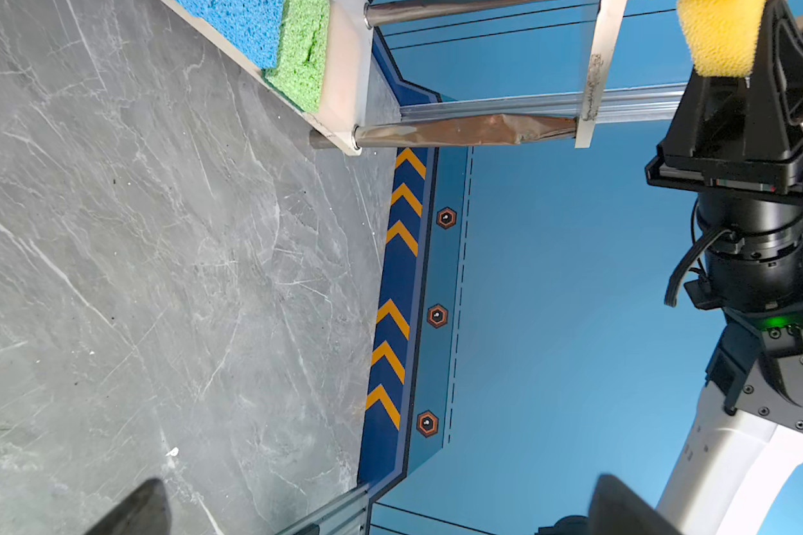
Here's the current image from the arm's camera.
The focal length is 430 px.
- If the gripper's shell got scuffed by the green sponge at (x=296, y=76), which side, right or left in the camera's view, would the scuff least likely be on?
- Right.
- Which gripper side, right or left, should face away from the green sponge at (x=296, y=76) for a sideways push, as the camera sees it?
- Right.
